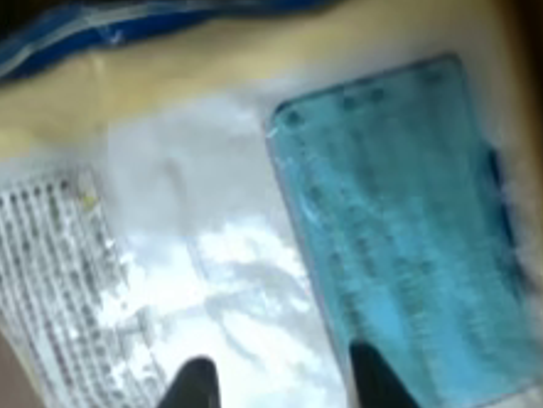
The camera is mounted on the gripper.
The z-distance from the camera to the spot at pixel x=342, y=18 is 5 in.
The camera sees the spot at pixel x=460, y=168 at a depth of 5 in.
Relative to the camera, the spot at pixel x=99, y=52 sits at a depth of 5 in.
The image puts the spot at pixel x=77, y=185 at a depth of 6 in.
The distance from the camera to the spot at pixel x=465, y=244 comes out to 5 in.
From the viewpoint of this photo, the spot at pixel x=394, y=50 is 5 in away.
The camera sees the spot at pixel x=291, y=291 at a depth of 5 in.
